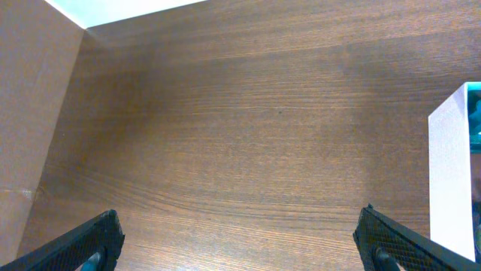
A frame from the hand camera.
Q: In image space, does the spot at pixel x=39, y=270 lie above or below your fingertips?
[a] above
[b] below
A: [b] below
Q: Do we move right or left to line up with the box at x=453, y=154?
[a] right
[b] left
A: [a] right
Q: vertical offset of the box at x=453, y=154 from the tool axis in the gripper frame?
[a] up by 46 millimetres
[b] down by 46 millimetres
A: [b] down by 46 millimetres
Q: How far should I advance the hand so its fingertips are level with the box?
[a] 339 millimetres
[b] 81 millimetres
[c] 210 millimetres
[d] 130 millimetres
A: [d] 130 millimetres
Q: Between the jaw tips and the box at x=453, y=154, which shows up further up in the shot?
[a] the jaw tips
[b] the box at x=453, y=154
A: [b] the box at x=453, y=154
